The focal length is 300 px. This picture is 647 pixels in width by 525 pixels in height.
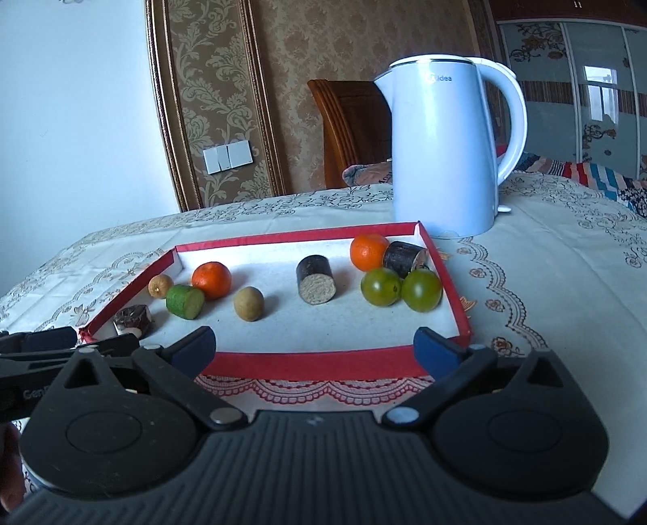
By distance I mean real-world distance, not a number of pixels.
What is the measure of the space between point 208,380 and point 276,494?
185 mm

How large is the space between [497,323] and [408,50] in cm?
182.2

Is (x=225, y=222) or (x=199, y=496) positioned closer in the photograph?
(x=199, y=496)

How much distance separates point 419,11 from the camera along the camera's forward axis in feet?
4.63

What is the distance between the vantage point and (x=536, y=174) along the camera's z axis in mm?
579

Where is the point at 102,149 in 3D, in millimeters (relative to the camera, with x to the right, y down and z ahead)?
(-731, -365, 807)

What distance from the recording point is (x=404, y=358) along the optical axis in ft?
0.54

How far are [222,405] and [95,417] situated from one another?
0.03 m

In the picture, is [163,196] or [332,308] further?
[163,196]

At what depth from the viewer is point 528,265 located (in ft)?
0.85

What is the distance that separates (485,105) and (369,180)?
773 millimetres

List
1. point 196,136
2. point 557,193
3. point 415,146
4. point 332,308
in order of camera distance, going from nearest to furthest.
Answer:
point 332,308 → point 415,146 → point 557,193 → point 196,136

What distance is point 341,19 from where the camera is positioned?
1.14 m

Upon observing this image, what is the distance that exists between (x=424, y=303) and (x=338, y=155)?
1.07 meters

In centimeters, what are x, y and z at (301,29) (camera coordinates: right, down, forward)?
(-5.7, -99.3, 105.4)

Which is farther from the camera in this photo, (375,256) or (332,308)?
(375,256)

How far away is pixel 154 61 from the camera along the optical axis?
74.0cm

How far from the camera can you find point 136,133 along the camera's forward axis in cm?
82.9

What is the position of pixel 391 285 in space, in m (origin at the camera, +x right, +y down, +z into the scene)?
(0.062, 0.024, 0.235)

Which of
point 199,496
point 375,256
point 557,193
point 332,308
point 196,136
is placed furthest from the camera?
point 196,136

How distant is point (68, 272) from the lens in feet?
1.54

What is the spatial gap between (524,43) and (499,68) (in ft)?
11.16

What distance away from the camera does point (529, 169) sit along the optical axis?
4.609 feet
